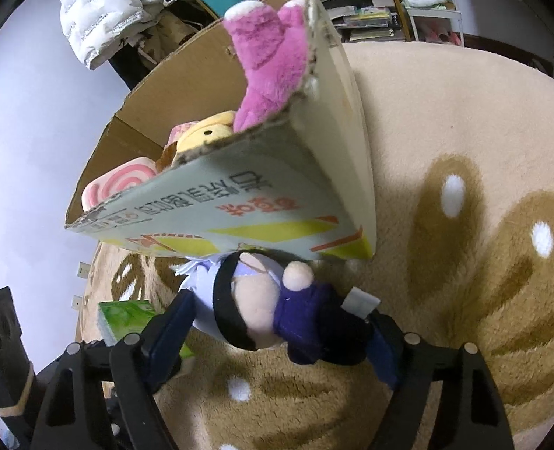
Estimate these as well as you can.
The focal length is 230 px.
How much distance separates the camera from the pink plush toy @ (269, 61)?

0.095 metres.

If I drew a straight line from the spot at pixel (428, 243) to the spot at pixel (91, 134), how long would it be?

1.340 metres.

The spot at pixel (419, 316) and the spot at pixel (304, 292): distance?

0.068 metres.

Does the photo show a yellow plush?

Yes.

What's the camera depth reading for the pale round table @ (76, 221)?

No pale round table in view.

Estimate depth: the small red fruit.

Not in the image.

